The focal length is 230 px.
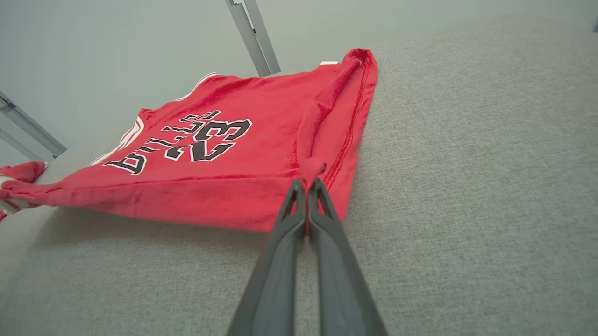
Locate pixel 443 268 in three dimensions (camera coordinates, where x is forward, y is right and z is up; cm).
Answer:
(13.2, 8.4, -5.9)

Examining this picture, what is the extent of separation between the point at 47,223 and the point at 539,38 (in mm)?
675

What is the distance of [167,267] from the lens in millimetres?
190

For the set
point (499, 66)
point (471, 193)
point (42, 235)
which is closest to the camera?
point (471, 193)

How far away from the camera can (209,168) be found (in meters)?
0.207

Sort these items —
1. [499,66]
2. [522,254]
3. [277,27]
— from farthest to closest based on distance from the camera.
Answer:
[277,27], [499,66], [522,254]

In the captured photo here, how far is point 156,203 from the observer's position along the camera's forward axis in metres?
0.192

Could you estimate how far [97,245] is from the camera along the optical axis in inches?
9.20

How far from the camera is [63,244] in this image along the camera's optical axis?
25.5 centimetres

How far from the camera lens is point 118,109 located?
2.805ft

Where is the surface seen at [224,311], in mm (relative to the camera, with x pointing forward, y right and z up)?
(155, -51, -99)

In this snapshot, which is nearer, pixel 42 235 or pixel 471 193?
pixel 471 193

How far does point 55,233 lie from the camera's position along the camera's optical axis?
273mm

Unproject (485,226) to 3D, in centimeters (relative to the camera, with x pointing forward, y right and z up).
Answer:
(13.8, 11.4, -3.6)

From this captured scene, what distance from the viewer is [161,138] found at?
1.029 ft

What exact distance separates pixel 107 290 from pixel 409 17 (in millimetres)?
804

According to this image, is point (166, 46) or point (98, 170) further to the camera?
point (166, 46)

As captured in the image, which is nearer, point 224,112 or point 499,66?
point 499,66

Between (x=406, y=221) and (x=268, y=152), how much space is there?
0.431 feet

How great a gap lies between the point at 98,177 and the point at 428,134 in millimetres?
324

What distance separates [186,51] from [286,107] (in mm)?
603

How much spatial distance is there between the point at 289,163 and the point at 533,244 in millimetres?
166

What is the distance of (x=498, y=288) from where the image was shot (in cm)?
11.9
